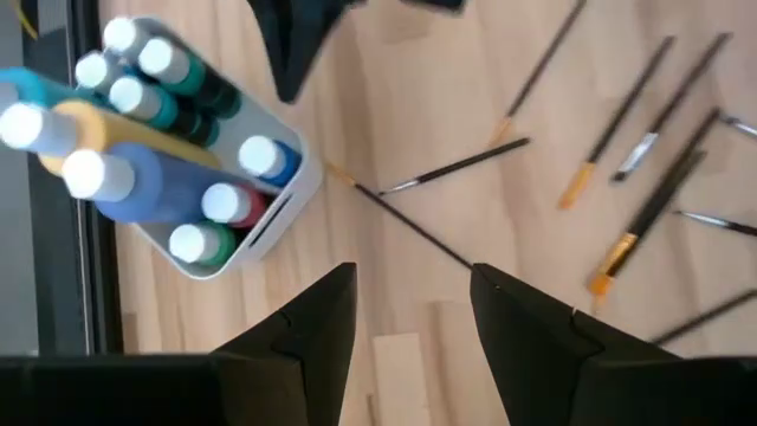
which one's farther from the fingertips, the white tray at <253, 122> or the blue bottle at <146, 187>?
Options: the blue bottle | the white tray
the white tray
Relative position in the image: is the white cap at <98, 173> right or left of the white tray at <253, 122>?
Options: right | left
left
Judging by depth from the camera, is the white cap at <98, 173> farther or closer than the white tray at <253, 122>?
Options: farther | closer
closer
